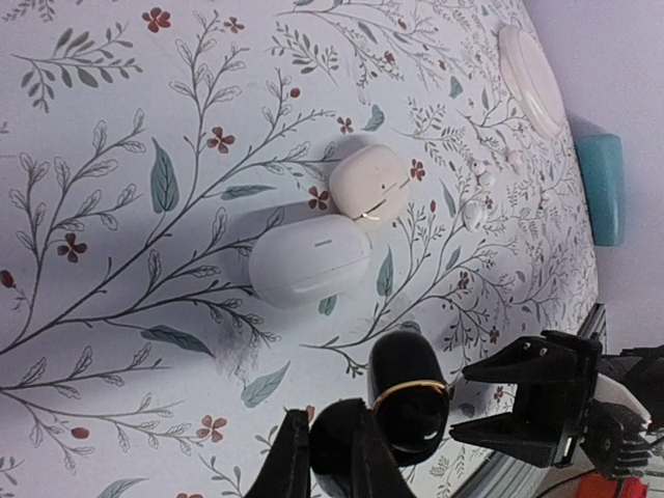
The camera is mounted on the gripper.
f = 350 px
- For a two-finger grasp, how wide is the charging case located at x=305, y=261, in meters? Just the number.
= 0.037
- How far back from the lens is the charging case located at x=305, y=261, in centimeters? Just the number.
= 15.9
